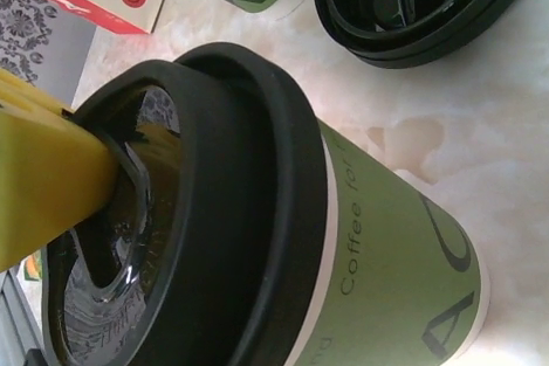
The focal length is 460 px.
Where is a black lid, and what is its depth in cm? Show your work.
Pixel: (399, 12)
Endpoints: (318, 12), (502, 12)
Size in the image = 502 − 318 = 184 px
Real size ≈ 7.5 cm
Depth = focal length × real size / size in the image = 460 × 7.5 / 184 = 18.8 cm
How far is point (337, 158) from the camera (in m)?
0.096
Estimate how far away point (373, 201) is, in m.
0.102
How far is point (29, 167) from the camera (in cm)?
8.8
